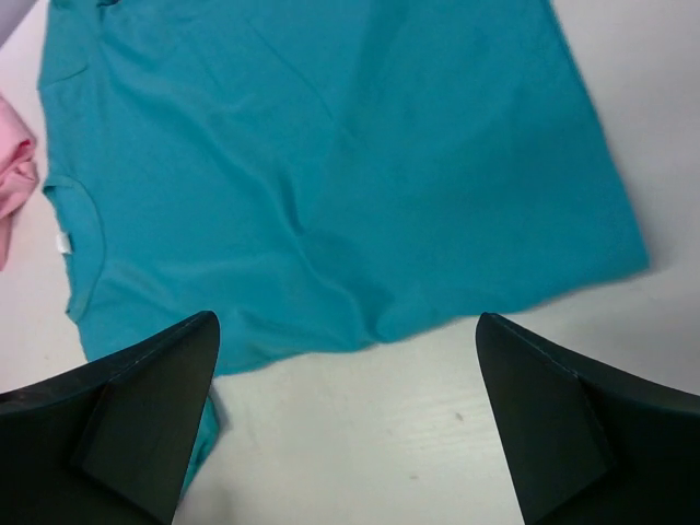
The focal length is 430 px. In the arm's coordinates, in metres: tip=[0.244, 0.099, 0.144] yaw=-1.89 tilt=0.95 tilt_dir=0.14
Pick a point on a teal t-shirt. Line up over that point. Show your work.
Teal t-shirt: pixel (328, 164)
Going straight down, the gripper lands at: (461, 282)
Gap right in the picture ≈ -0.101 m
Gap up in the picture ≈ 0.082 m
Picture right, in the arm's axes = (cos(yaw), sin(yaw)) = (cos(-1.89), sin(-1.89)) = (-0.314, -0.949)
Picture up, in the arm's axes = (-sin(yaw), cos(yaw)) = (0.949, -0.314)
Move = gap right × picture right + gap up × picture up = -0.101 × (-0.314, -0.949) + 0.082 × (0.949, -0.314) = (0.110, 0.070) m
Target = tip + move = (0.244, 0.099) + (0.110, 0.070) = (0.354, 0.169) m
Length of the move = √(0.110² + 0.070²) = 0.130 m
Already lined up (within 0.02 m)? 0.130 ≥ 0.02, so no
